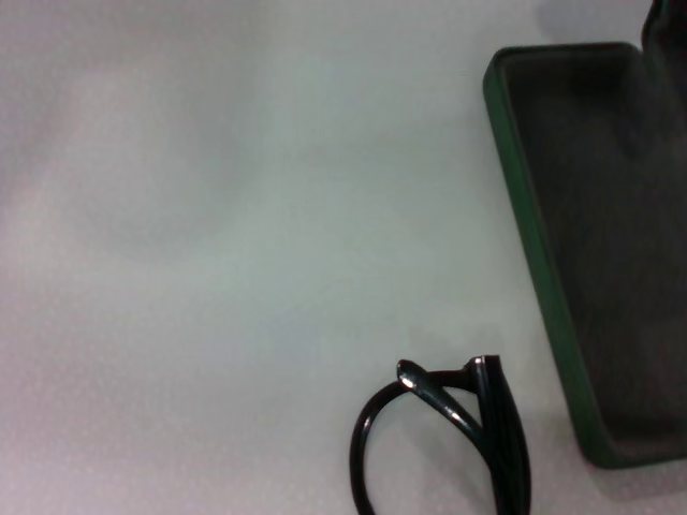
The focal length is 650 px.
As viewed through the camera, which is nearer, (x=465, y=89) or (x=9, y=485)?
(x=9, y=485)

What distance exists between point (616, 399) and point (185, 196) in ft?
0.546

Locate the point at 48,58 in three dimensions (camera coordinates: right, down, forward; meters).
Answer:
(-0.116, -0.077, 0.252)

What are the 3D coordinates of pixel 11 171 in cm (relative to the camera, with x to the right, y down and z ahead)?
(-12.1, -3.2, 23.4)

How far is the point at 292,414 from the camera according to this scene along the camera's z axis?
217mm

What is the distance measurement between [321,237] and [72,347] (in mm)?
92

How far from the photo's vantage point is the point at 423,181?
25.2 centimetres

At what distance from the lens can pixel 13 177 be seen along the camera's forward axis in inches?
9.17

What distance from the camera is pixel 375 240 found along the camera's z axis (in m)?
0.241

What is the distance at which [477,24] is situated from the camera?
0.279 meters

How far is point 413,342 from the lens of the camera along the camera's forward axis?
0.229 meters

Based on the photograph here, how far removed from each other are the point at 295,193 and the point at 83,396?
10.1cm

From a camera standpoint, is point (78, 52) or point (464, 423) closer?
point (464, 423)

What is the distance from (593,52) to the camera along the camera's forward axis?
0.853ft

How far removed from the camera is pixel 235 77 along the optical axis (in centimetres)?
25.9

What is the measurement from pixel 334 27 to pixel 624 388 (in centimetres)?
17.9

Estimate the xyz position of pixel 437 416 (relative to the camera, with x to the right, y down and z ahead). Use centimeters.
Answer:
(3.0, 5.4, 22.3)

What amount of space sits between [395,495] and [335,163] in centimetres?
12.2

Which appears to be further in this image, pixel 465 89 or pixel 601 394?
pixel 465 89

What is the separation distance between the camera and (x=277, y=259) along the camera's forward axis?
0.235 meters

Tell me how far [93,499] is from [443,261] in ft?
0.461
